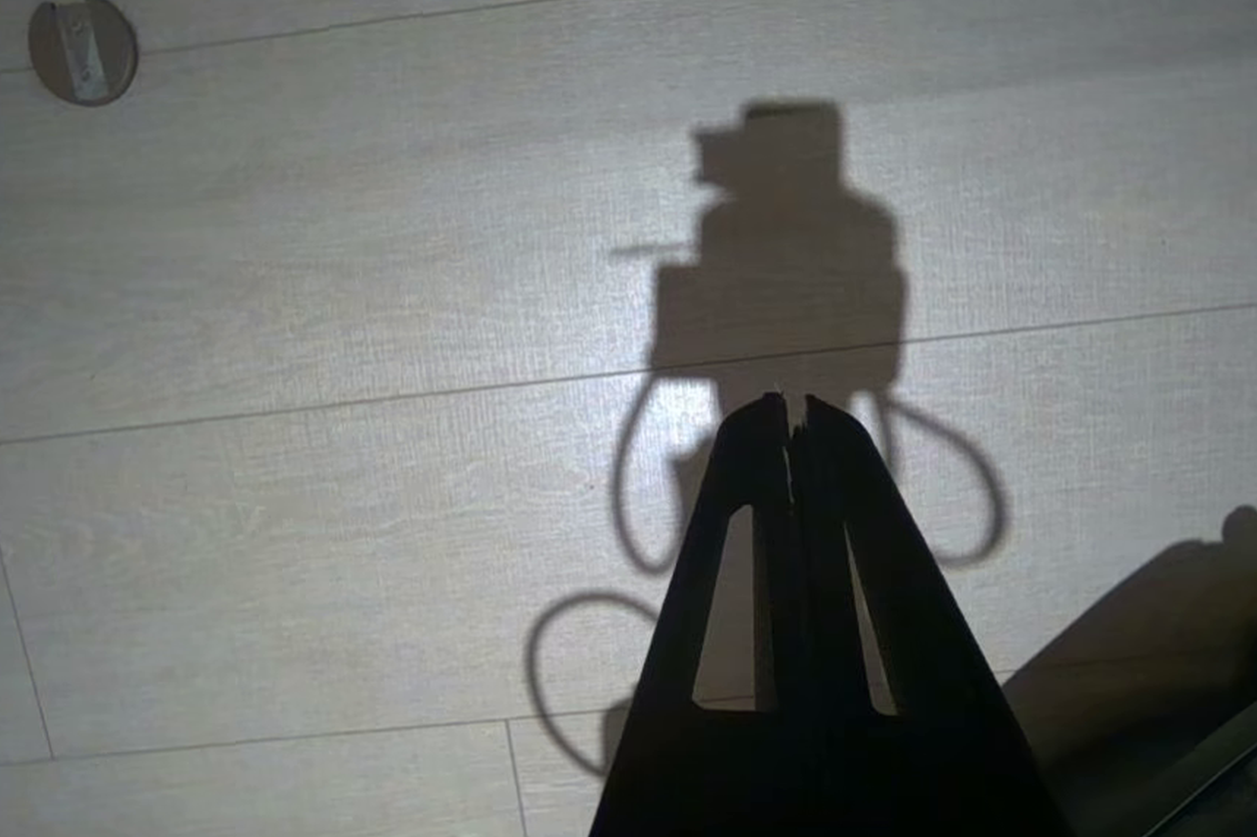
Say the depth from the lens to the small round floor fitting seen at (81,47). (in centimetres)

about 50.3 cm

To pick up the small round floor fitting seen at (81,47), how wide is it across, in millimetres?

about 60 mm

